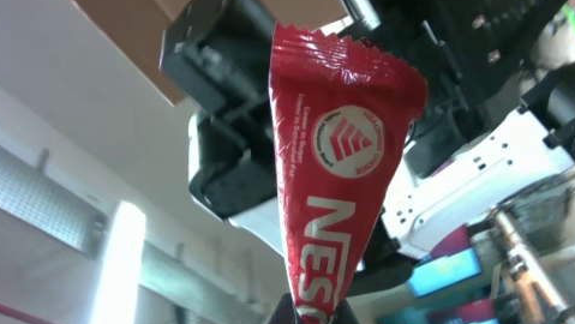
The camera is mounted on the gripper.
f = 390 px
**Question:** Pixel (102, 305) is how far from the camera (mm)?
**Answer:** Approximately 1825 mm.

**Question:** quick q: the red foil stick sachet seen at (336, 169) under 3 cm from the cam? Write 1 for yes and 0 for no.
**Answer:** 0

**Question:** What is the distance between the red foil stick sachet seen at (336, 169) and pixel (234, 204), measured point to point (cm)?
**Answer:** Approximately 24.7 cm.

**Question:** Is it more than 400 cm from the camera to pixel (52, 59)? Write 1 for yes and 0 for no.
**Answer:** 0

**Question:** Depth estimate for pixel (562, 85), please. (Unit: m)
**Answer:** Approximately 0.340 m.

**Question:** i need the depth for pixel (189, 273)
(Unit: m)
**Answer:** Approximately 2.664 m.

